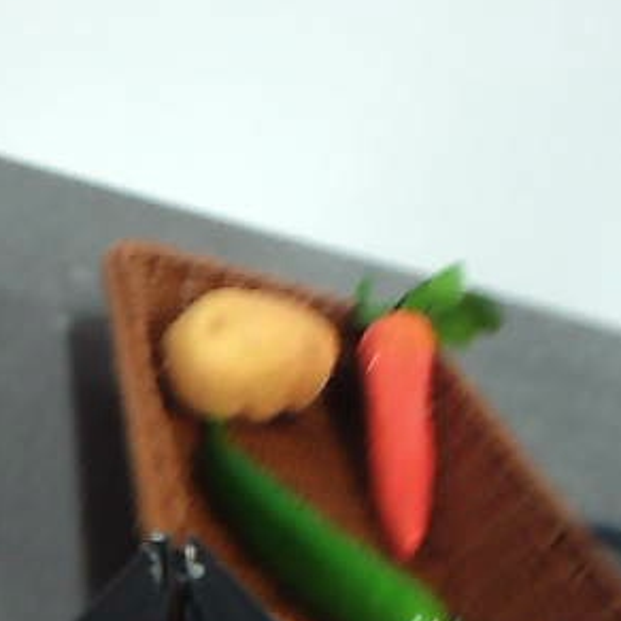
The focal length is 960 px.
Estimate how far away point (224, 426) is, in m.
0.456
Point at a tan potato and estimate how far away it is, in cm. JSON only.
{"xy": [252, 354], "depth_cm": 44.3}
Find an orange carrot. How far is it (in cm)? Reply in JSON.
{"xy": [398, 347], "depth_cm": 48.9}
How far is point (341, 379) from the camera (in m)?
0.526
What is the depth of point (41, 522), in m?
0.364
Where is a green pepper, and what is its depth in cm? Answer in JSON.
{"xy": [337, 575], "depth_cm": 34.7}
